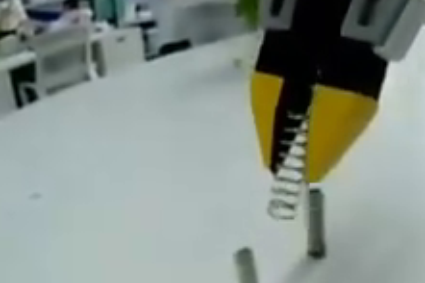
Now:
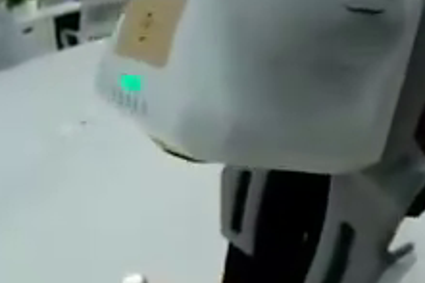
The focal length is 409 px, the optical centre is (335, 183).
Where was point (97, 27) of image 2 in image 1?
[54, 78]
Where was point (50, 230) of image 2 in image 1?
out of view
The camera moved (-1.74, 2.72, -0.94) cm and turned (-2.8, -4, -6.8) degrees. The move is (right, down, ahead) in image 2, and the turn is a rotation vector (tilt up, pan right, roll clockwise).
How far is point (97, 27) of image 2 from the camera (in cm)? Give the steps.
Match in image 1: (54, 78)
Lens distortion: too large to triangulate
Depth ≈ 232.8 cm
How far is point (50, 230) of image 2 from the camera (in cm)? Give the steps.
Match in image 1: out of view, so can't triangulate
Depth ≈ 27.3 cm
